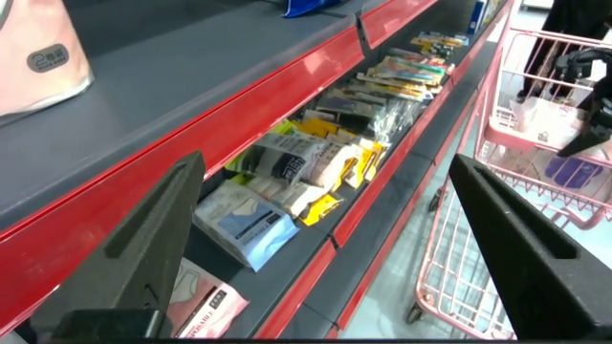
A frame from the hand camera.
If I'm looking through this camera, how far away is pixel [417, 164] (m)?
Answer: The depth is 1.323 meters.
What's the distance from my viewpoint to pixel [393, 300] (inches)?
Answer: Its depth is about 42.2 inches.
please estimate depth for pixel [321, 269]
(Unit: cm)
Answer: I'd estimate 63.8 centimeters.
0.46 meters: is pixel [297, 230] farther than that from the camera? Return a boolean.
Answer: True
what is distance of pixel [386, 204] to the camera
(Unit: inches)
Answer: That's 45.9 inches.
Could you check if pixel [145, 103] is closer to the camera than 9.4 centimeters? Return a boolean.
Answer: False
